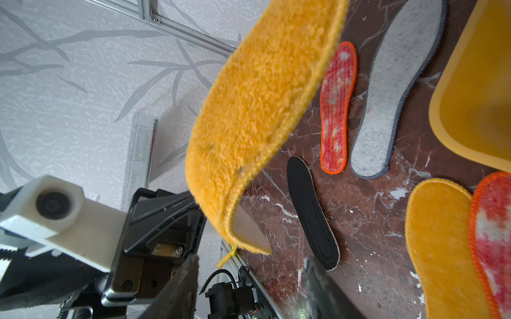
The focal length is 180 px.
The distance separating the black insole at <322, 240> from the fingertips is 31.0 centimeters.
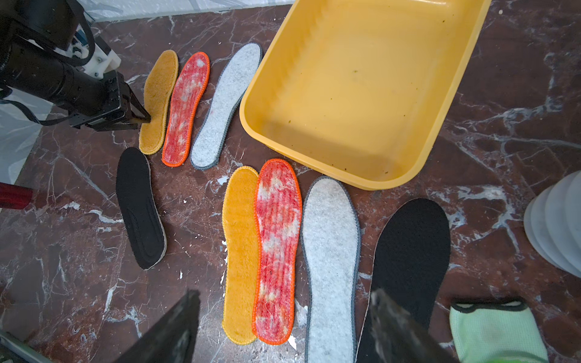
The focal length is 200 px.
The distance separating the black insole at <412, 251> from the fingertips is 23.3 centimeters.
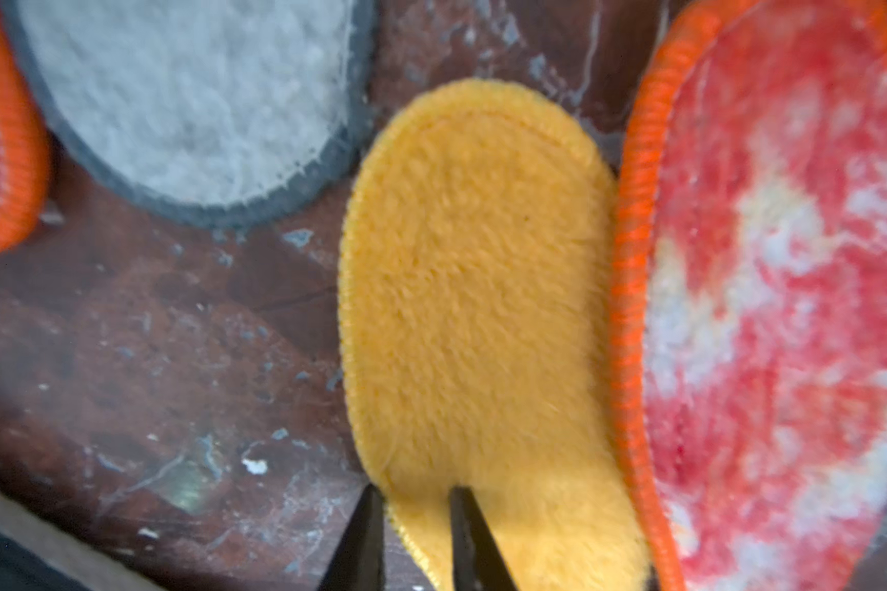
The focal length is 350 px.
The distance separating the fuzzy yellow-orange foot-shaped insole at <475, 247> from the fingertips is 6.7 centimeters.
